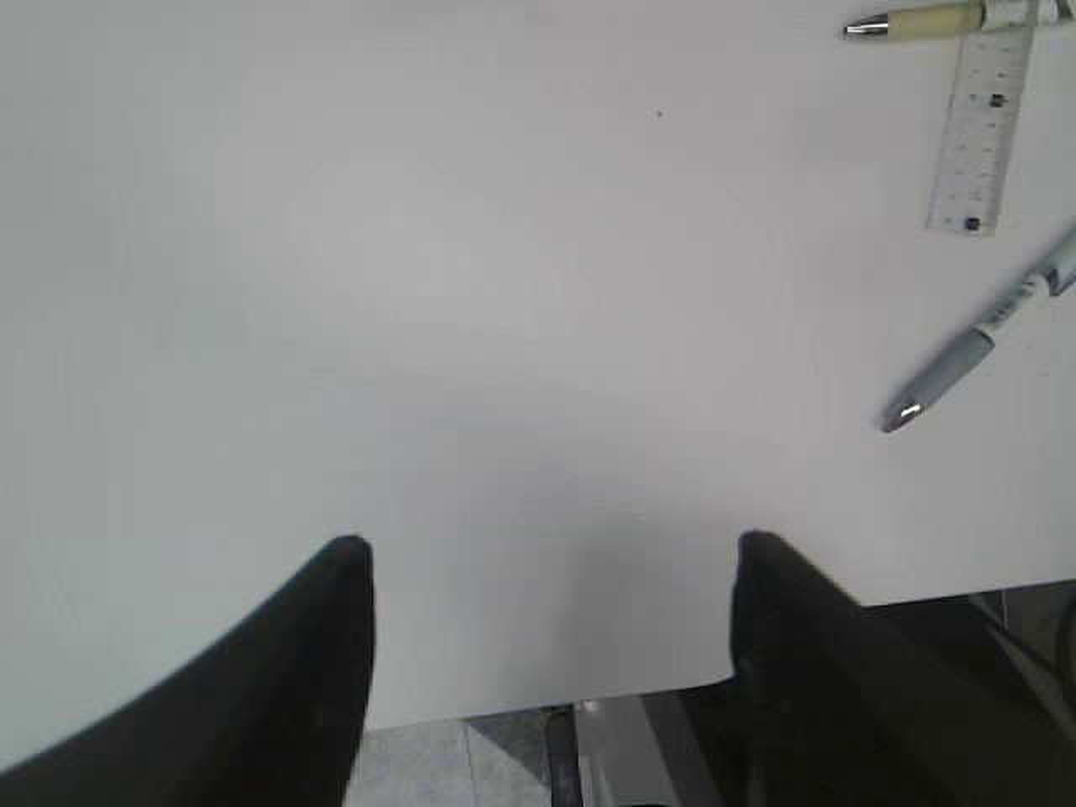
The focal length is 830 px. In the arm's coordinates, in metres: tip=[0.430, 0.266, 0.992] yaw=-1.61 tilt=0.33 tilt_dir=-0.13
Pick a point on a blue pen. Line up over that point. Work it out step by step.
Blue pen: at (984, 345)
Spot straight below the gripper: (529, 433)
Error right in the image: about 0.188 m
Error up in the image: about 0.039 m
Image right, in the arm's axes = (cos(yaw), sin(yaw)) = (cos(-1.61), sin(-1.61)) = (-0.039, -0.999)
Image up, in the arm's axes = (-sin(yaw), cos(yaw)) = (0.999, -0.039)
Move = error right * image right + error up * image up = 0.188 * (-0.039, -0.999) + 0.039 * (0.999, -0.039) = (0.032, -0.189) m
Goal = tip + move = (0.430, 0.266) + (0.032, -0.189) = (0.462, 0.077) m
Distance to move = sqrt(0.032^2 + (-0.189)^2) = 0.192 m
Lined up to begin with (within 0.02 m)? 0.192 >= 0.02, so no
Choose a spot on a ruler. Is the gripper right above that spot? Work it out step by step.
Ruler: at (984, 126)
Spot straight below the gripper: (529, 433)
Error right in the image: about 0.189 m
Error up in the image: about 0.131 m
Image right, in the arm's axes = (cos(yaw), sin(yaw)) = (cos(-1.61), sin(-1.61)) = (-0.039, -0.999)
Image up, in the arm's axes = (-sin(yaw), cos(yaw)) = (0.999, -0.039)
Move = error right * image right + error up * image up = 0.189 * (-0.039, -0.999) + 0.131 * (0.999, -0.039) = (0.123, -0.194) m
Goal = tip + move = (0.430, 0.266) + (0.123, -0.194) = (0.553, 0.072) m
Distance to move = sqrt(0.123^2 + (-0.194)^2) = 0.230 m
Lined up (within 0.02 m)? 0.230 >= 0.02, so no
